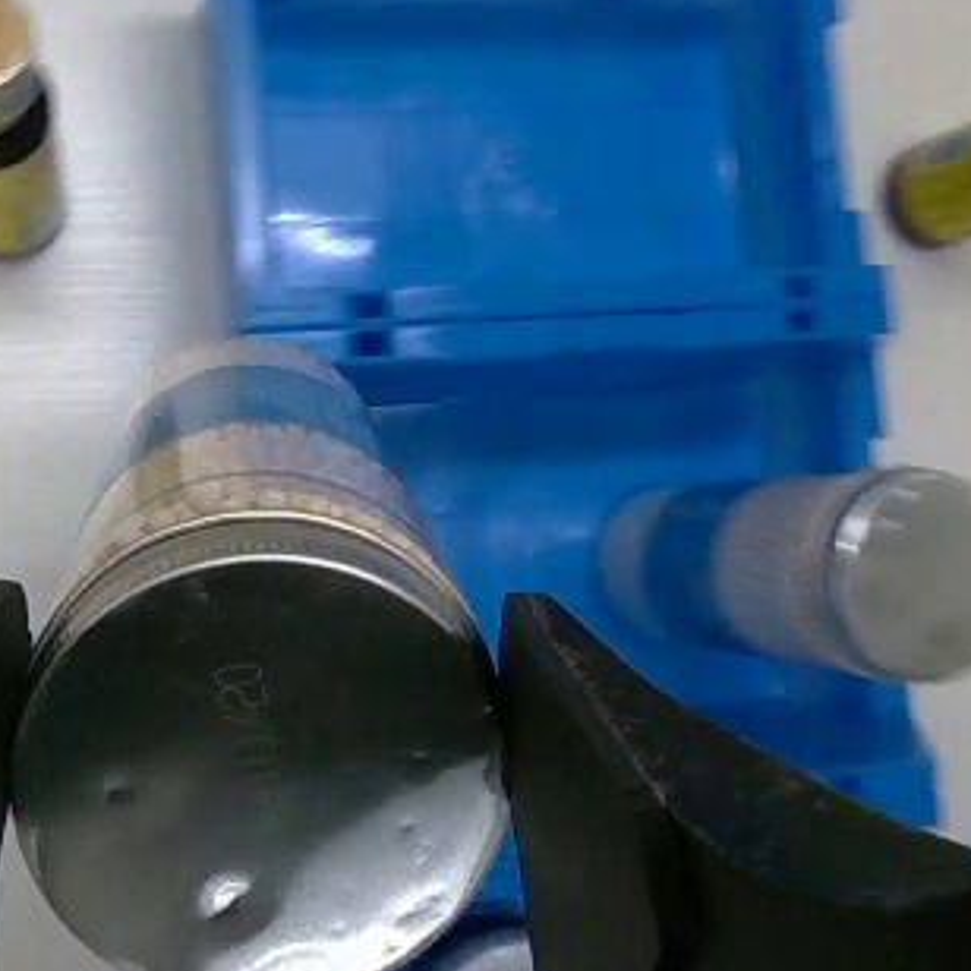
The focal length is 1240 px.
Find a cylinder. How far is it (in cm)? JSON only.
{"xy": [263, 805], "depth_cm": 13.4}
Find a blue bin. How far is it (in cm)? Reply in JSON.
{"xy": [524, 42], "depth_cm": 47.8}
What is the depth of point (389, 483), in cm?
16.6
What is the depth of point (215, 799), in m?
0.134
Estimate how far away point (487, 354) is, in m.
0.356
